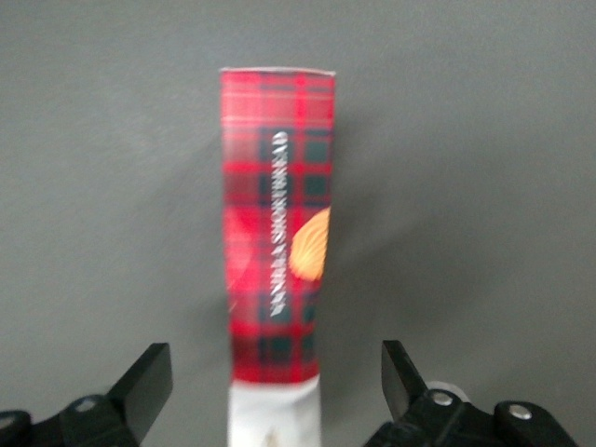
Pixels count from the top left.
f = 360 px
How far into the scene is the single box near column 277, row 233, counting from the camera (mm)? Roughly is fine. Leave out the unit.
133
When you look at this picture and think about how far things are from the camera, which would you say is nearer, the spot at pixel column 416, row 417 or the spot at pixel column 192, row 388?
spot at pixel column 416, row 417
Report the point-to-point distance between the spot at pixel column 381, row 110 and the single box near column 277, row 233. Measure in mm. Roughly is fine. Leave out the unit.
138
I'd like the distance from the camera to the spot at pixel column 381, row 110. Measure in mm. Roughly is fine. Leave out the unit.
230
The spot at pixel column 92, row 142 to the spot at pixel column 29, row 39, how far (mm)? Roughly is fine. Leave out the unit.
64
